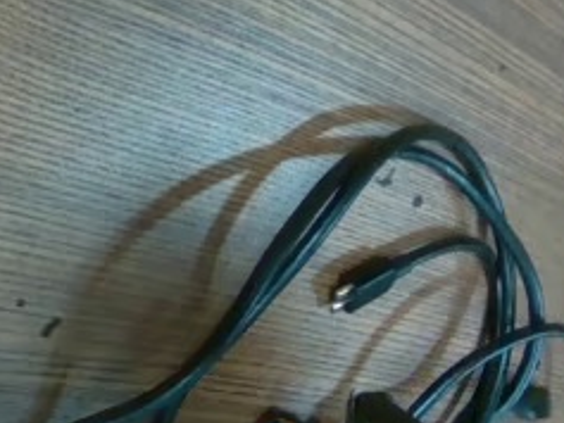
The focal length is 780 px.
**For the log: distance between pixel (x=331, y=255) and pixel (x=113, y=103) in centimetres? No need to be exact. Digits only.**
11

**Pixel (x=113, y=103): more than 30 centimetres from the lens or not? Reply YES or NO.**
NO

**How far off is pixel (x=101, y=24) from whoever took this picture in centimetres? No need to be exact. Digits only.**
19

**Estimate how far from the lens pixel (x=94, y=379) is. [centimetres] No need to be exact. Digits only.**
23

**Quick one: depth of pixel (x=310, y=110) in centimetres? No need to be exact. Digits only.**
25

